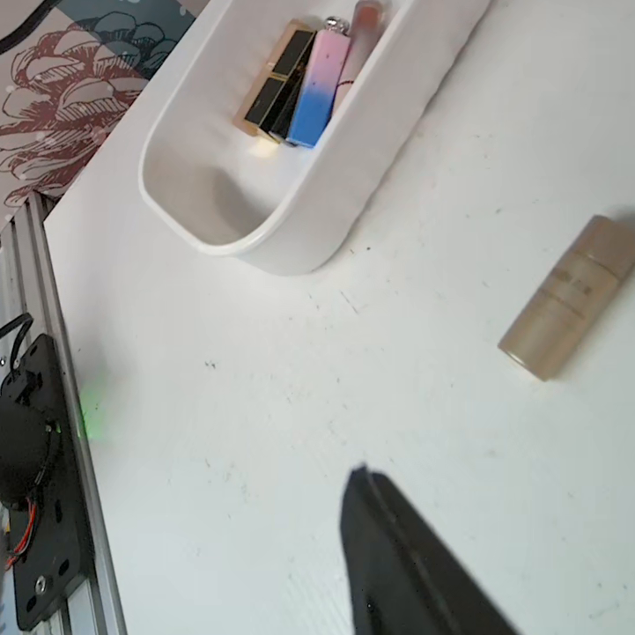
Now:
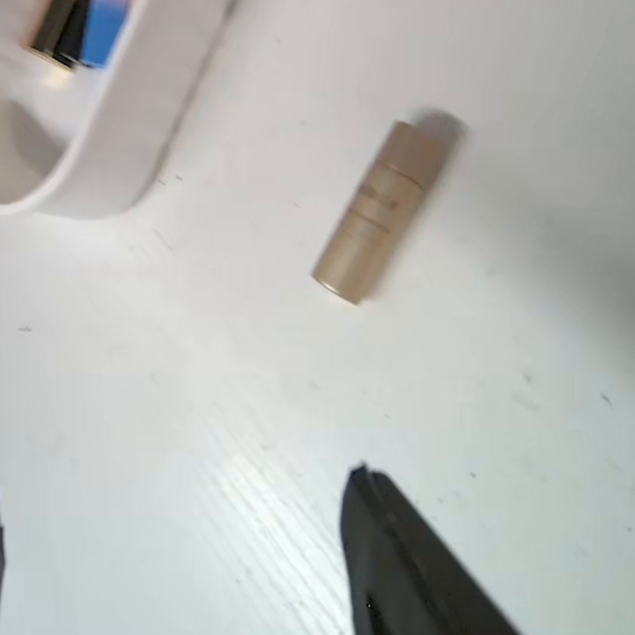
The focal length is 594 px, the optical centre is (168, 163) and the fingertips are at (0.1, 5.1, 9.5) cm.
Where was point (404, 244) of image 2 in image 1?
[598, 330]
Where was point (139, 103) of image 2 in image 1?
[341, 177]
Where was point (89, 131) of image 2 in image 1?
[296, 196]
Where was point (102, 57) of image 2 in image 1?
[311, 136]
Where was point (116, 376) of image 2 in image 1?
[293, 419]
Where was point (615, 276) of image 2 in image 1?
out of view
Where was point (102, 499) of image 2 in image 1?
[268, 530]
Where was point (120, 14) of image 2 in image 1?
[327, 101]
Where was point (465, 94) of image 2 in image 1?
out of view
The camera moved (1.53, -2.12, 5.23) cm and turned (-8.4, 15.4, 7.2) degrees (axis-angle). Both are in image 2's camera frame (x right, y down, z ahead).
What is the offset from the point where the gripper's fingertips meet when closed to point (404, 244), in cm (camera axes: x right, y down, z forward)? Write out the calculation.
Match in image 1: (598, 330)
Lens distortion: small, but non-square pixels can throw off triangulation
Depth by eye ≈ 22.2 cm
Right of the camera ≈ 8.8 cm
Down from the camera ≈ 2.8 cm
From the fingertips = (right, down, depth) − fingertips = (8.8, 2.8, 22.2) − (0.1, 5.1, 9.5) = (8.7, -2.3, 12.7) cm
Is that point where the fingertips would close? no
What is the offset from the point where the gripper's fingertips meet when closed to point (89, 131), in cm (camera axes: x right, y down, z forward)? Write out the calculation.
Match in image 1: (296, 196)
Lens distortion: small
With the camera's turn undone = (296, 196) rotated by (8.4, -15.4, -7.2) degrees = (132, 103)
Shift in x = 132 − 89 = 43 px
Pixels from centre = 132 − 168 = -36 px
Depth = (focal length × move right − pixels from centre × move ahead) ÷ shift = (594 × 1.53 − (-36) × 5.23) ÷ 43 = (908.82 − (-188.28)) ÷ 43 = 1097.1 ÷ 43 = 25.5 cm
Right of the camera = (x − centre x) × depth ÷ focal length = (89 − 168) × 25.5 ÷ 594 = -3.4 cm
Down from the camera = (y − centre y) × depth ÷ focal length = (131 − 163) × 25.5 ÷ 594 = -1.4 cm
From the fingertips = (right, down, depth) − fingertips = (-3.4, -1.4, 25.5) − (0.1, 5.1, 9.5) = (-3.5, -6.5, 16.0) cm
Is that point where the fingertips would close? no
